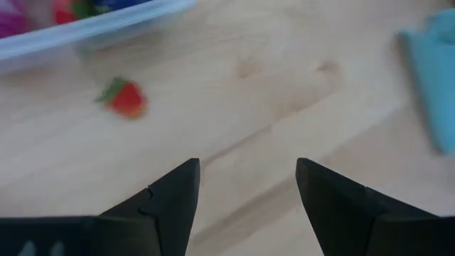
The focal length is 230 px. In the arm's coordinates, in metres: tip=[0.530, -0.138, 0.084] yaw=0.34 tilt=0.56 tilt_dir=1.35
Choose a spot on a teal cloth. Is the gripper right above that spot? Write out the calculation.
Teal cloth: at (429, 45)
Where the gripper would land: (210, 165)
Gap right in the picture ≈ 0.234 m
Gap up in the picture ≈ 0.125 m
Picture right, in the arm's axes = (cos(yaw), sin(yaw)) = (cos(0.34), sin(0.34)) = (0.943, 0.333)
Picture up, in the arm's axes = (-sin(yaw), cos(yaw)) = (-0.333, 0.943)
Move = gap right × picture right + gap up × picture up = 0.234 × (0.943, 0.333) + 0.125 × (-0.333, 0.943) = (0.179, 0.196) m
New position = tip + move = (0.530, -0.138) + (0.179, 0.196) = (0.709, 0.058) m
Distance to move = √(0.179² + 0.196²) = 0.265 m
Lined up (within 0.02 m)? 0.265 ≥ 0.02, so no
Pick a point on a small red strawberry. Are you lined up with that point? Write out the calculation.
Small red strawberry: at (122, 97)
Where the gripper would land: (210, 165)
Gap right in the picture ≈ -0.068 m
Gap up in the picture ≈ 0.053 m
Picture right, in the arm's axes = (cos(yaw), sin(yaw)) = (cos(0.34), sin(0.34)) = (0.943, 0.333)
Picture up, in the arm's axes = (-sin(yaw), cos(yaw)) = (-0.333, 0.943)
Move = gap right × picture right + gap up × picture up = -0.068 × (0.943, 0.333) + 0.053 × (-0.333, 0.943) = (-0.082, 0.027) m
New position = tip + move = (0.530, -0.138) + (-0.082, 0.027) = (0.448, -0.111) m
Distance to move = √((-0.082)² + 0.027²) = 0.086 m
Lined up (within 0.02 m)? 0.086 ≥ 0.02, so no
